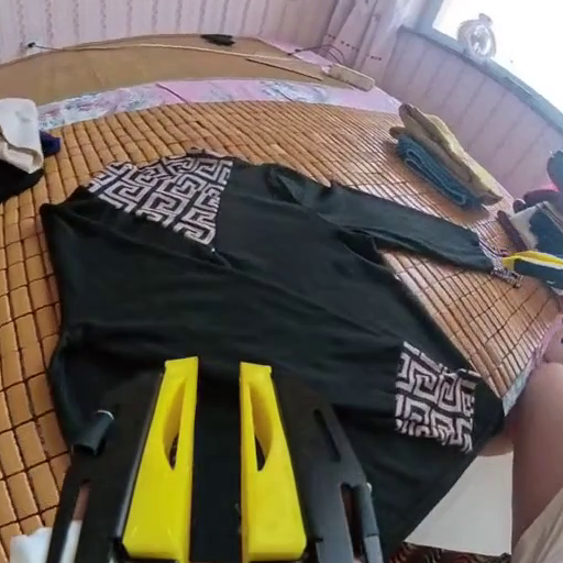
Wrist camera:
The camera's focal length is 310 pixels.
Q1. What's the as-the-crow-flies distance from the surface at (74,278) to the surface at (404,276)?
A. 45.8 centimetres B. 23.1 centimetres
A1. A.

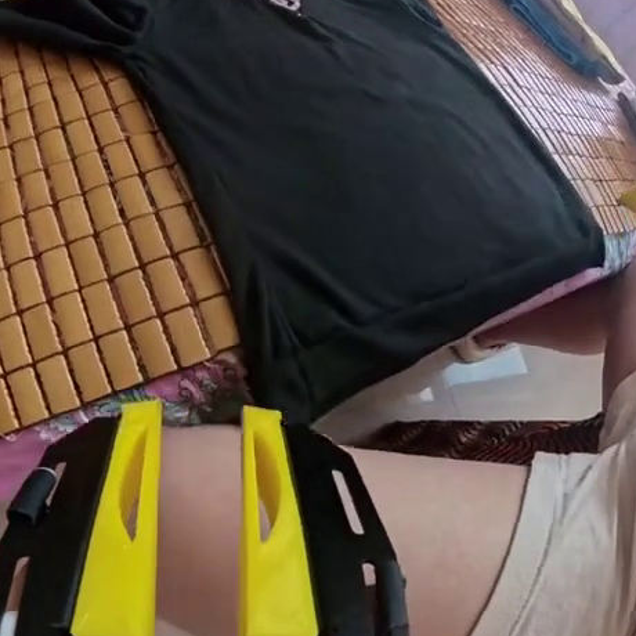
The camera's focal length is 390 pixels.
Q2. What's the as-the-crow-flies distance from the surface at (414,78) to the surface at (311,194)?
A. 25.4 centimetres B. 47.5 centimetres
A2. A.

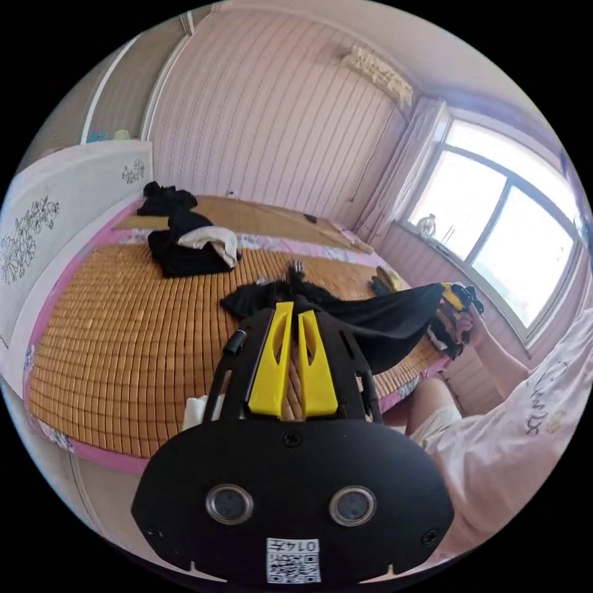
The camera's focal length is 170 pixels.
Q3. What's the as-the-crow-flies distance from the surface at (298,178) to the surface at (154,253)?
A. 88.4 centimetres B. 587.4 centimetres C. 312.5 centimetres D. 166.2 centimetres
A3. D.

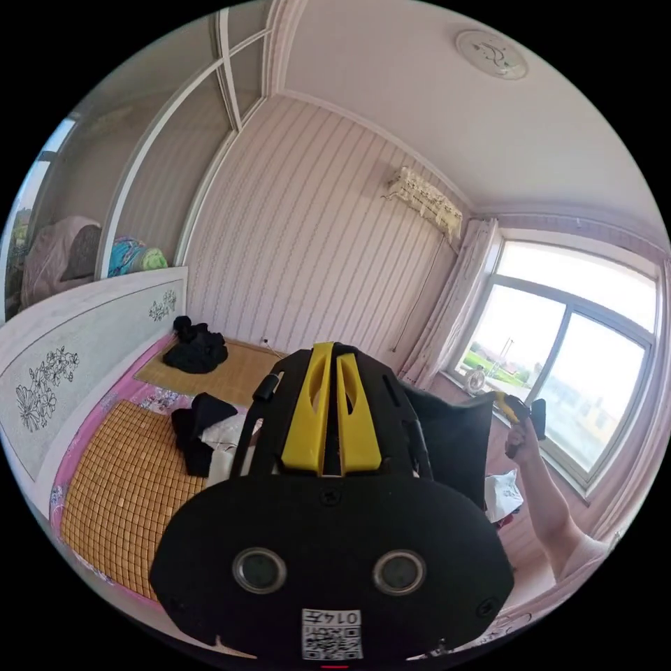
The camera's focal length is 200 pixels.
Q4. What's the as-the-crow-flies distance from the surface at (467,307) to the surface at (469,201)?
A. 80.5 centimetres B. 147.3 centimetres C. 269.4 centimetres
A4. B.

